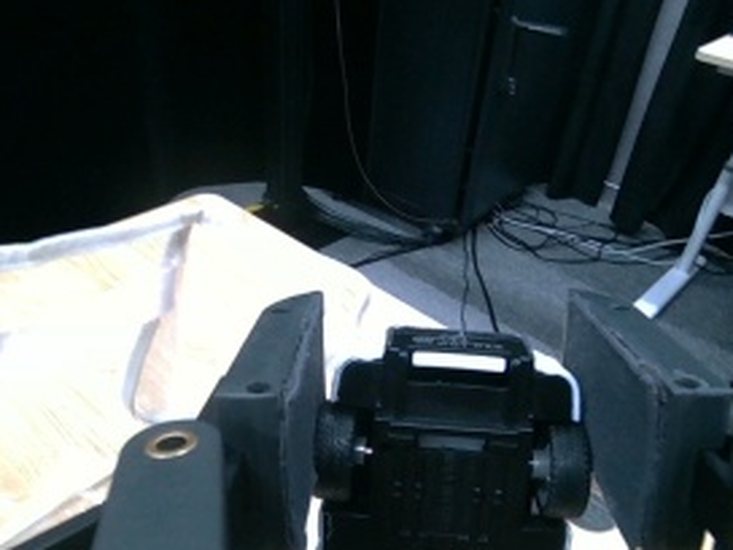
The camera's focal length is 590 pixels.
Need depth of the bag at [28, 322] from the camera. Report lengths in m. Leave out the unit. 0.31
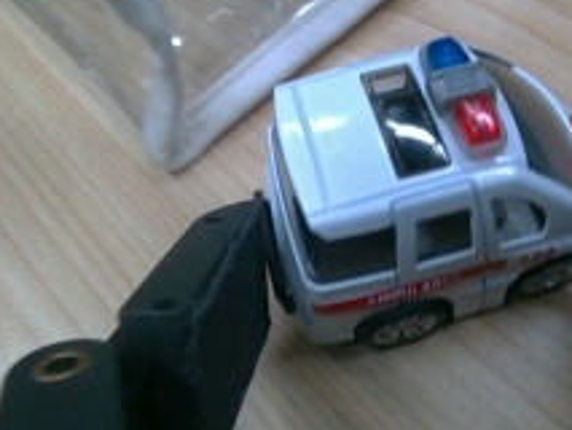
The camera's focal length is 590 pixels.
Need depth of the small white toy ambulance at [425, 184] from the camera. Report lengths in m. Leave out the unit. 0.08
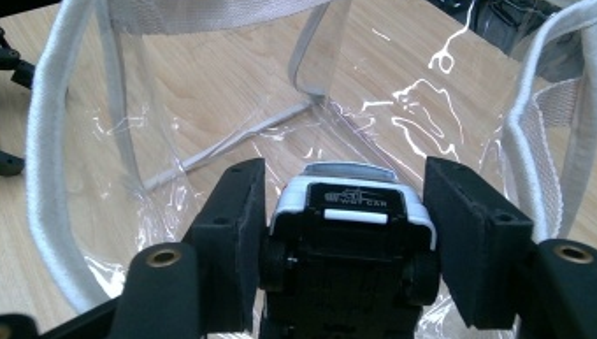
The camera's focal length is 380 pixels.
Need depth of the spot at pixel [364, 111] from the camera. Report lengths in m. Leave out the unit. 0.37
